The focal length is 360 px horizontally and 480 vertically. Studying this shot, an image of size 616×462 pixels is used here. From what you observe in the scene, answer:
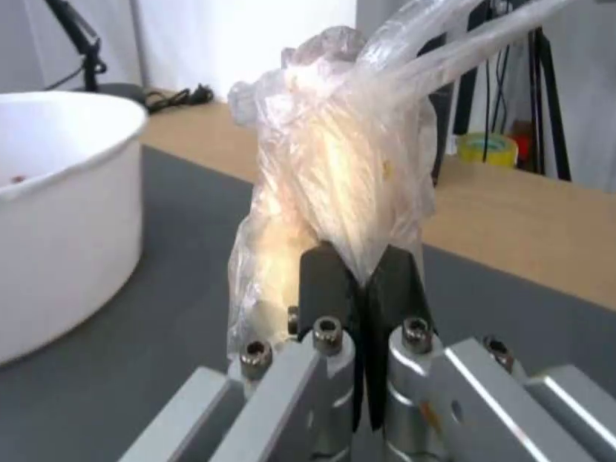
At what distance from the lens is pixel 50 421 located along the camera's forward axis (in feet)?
0.682

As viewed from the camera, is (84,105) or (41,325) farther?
(84,105)

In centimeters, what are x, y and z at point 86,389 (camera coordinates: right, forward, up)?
(-13.7, 22.4, -7.4)

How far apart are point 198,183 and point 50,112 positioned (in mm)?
154

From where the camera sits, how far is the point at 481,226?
1.194 feet

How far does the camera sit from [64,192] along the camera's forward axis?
0.225 metres

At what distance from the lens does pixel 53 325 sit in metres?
0.243

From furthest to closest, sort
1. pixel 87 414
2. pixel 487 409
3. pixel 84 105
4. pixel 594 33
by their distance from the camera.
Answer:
pixel 594 33, pixel 84 105, pixel 87 414, pixel 487 409

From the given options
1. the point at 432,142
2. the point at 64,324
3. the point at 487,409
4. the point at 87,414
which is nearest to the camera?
the point at 487,409

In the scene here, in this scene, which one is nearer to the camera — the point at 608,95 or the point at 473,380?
the point at 473,380

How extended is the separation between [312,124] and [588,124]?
280.5 cm

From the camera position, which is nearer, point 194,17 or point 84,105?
point 84,105

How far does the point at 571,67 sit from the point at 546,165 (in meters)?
0.466

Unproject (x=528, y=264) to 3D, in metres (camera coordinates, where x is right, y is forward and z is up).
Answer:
(0.197, 0.314, -0.022)

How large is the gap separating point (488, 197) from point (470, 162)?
92mm

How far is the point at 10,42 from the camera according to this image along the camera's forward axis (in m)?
0.944

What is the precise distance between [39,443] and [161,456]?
0.190 meters

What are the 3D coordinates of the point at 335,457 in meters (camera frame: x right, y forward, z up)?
(0.007, 0.091, -0.043)

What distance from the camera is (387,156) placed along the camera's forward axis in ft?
0.410

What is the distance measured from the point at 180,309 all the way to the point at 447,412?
23.7 centimetres

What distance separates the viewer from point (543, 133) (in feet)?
7.199

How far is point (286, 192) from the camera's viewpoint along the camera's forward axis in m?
0.133

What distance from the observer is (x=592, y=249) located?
329mm
